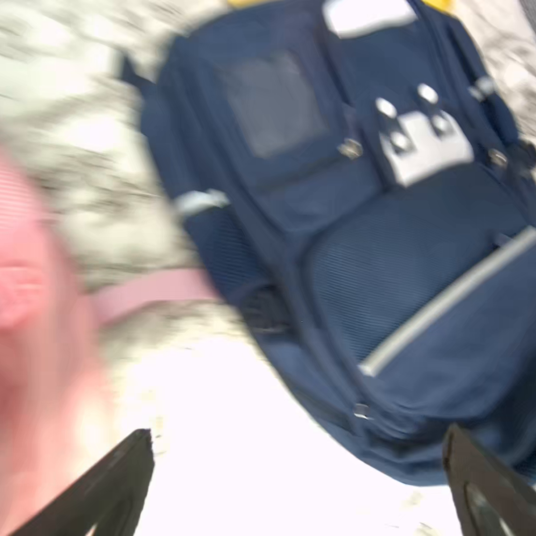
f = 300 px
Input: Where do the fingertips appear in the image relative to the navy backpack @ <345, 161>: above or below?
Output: below
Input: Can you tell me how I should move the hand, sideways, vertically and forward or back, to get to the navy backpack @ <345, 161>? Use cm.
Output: right: 5.0 cm, up: 4.9 cm and forward: 20.8 cm
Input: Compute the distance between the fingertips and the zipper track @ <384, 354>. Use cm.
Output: approx. 14.6 cm
